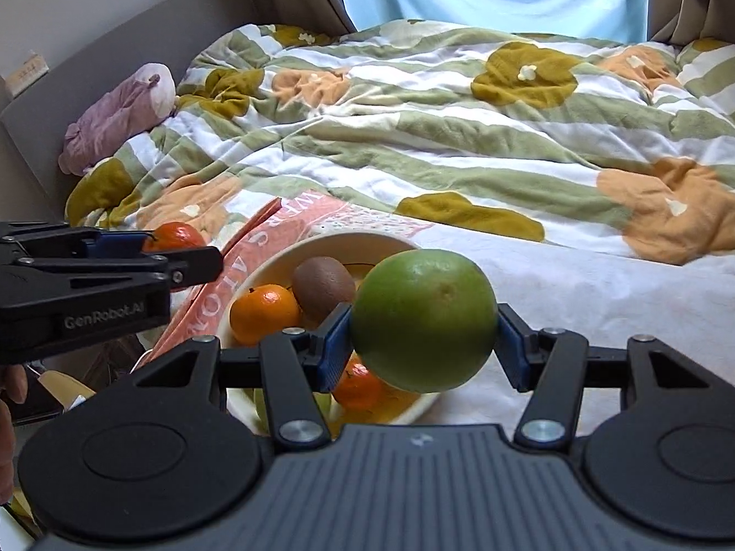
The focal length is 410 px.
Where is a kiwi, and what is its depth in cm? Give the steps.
Position in the image: (324, 284)
Edge pixels: (298, 301), (346, 269)
Apparent size = sqrt((346 - 298)^2 + (301 - 269)^2) = 58 px
Actual size: about 4.8 cm
Distance = focal length * actual size / apparent size = 410 * 4.8 / 58 = 33.9 cm
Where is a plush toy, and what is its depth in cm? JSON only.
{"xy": [139, 103], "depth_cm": 88.4}
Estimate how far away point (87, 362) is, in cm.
96.2
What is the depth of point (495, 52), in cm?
98.2
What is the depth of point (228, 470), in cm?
4.4
